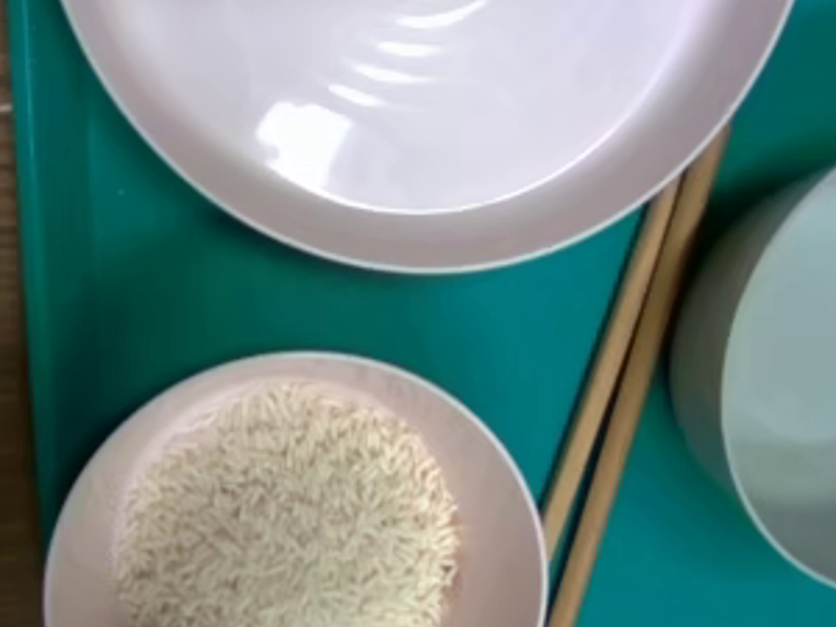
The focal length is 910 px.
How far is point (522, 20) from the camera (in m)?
0.23
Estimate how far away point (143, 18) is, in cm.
21.9
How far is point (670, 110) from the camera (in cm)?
23.2
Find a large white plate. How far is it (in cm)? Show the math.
Position in the image: (430, 98)
Endpoints: (121, 104), (737, 104)
Span in pixels = 737 − 121 = 616 px
Actual span ≈ 15.1 cm
Distance from the camera = focal length × actual span / span in pixels = 910 × 15.1 / 616 = 22.3 cm
